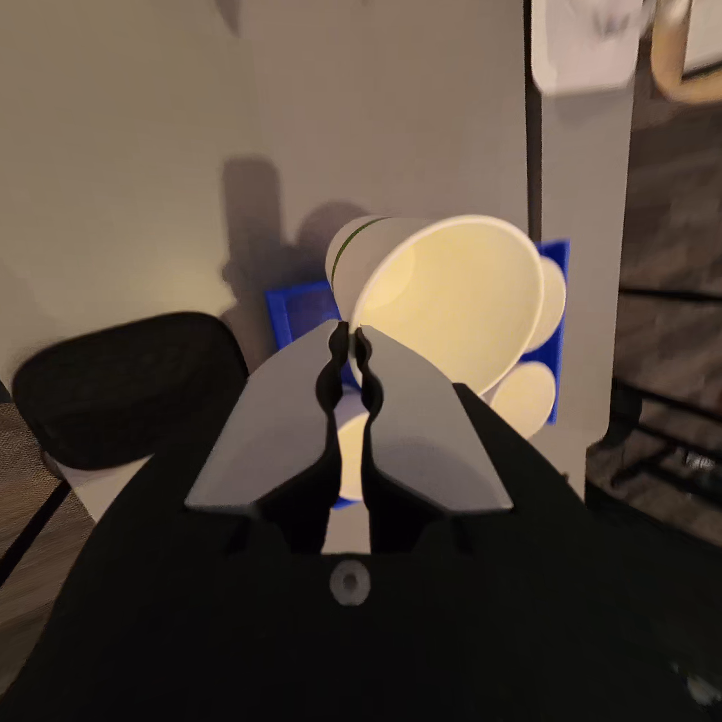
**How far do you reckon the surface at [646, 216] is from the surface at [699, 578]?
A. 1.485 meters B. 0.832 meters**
A

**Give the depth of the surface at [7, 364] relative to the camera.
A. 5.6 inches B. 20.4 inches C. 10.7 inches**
C

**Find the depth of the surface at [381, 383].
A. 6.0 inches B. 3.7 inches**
B

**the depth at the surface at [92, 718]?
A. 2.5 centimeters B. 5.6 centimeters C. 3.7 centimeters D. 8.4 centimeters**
C

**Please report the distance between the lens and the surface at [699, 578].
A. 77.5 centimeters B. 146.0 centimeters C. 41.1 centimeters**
A

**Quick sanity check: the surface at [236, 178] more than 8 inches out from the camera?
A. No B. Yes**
B

